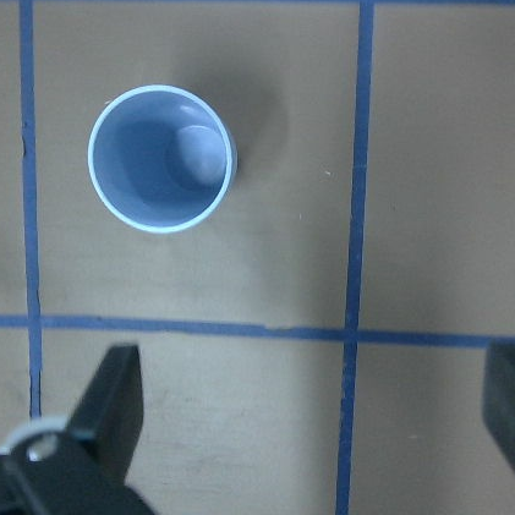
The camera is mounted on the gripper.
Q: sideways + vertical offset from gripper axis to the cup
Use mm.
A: Left by 95 millimeters / up by 32 millimeters.
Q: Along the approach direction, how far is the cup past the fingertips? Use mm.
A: 255 millimeters.
